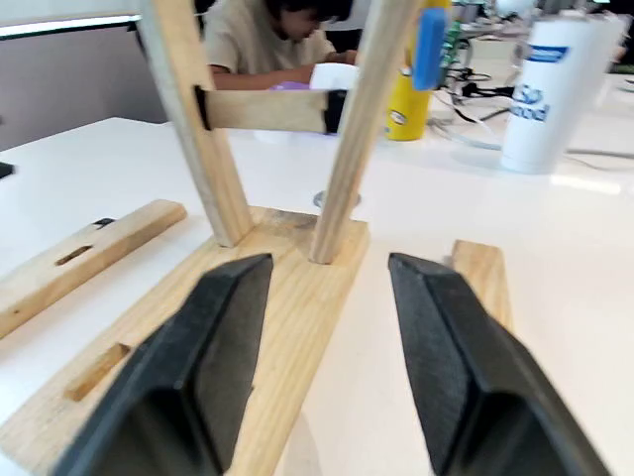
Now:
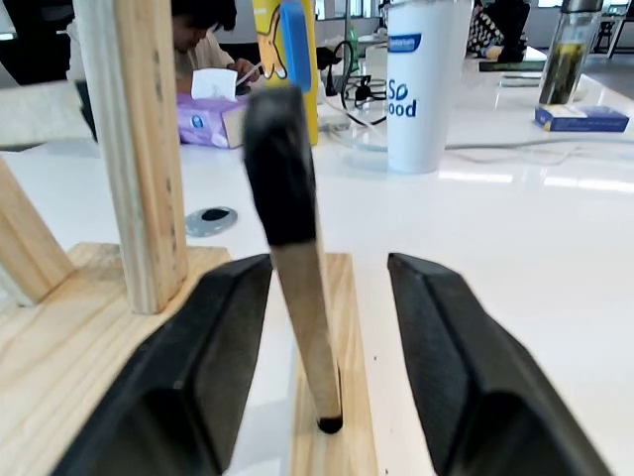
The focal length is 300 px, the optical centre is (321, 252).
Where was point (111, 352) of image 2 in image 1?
[300, 287]
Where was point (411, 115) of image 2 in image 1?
[540, 119]
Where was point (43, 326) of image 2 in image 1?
hidden
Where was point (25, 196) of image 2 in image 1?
[237, 166]
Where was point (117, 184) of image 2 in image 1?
[337, 165]
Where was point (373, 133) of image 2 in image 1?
[484, 130]
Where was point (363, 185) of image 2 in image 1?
[476, 182]
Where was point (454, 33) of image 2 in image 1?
[598, 46]
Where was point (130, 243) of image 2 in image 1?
[328, 209]
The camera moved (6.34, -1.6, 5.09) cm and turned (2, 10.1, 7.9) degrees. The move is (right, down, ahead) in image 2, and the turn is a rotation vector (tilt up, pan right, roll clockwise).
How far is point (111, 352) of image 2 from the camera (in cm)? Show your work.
In image 1: (300, 287)
Lens distortion: small
Corrected for the turn = (300, 287) rotated by (-2, -10.1, -7.9) degrees = (252, 305)
Disparity in x = 252 - 111 = 141 px
Pixels from centre = 252 - 321 = -69 px
Depth = (focal length * move right - pixels from centre * move ahead) / disparity = (300 * 6.34 - (-69) * 5.09) / 141 = (1902 - (-351.21)) / 141 = 2253.21 / 141 = 16.0 cm
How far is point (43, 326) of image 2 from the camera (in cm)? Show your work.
In image 1: hidden, so can't triangulate
Depth by eye ≈ 17.6 cm
